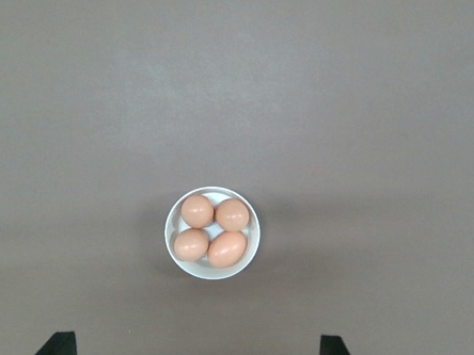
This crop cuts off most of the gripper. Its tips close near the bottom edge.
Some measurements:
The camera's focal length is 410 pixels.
Is the target, the white bowl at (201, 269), left or right of where the fingers are?
Answer: Left
After going 0.6 meters forward, am I still short of the egg at (227, 247)? True or false?
Answer: False
What side-to-side motion aligns the claw with the egg at (227, 247)?
Answer: Right by 0.013 meters
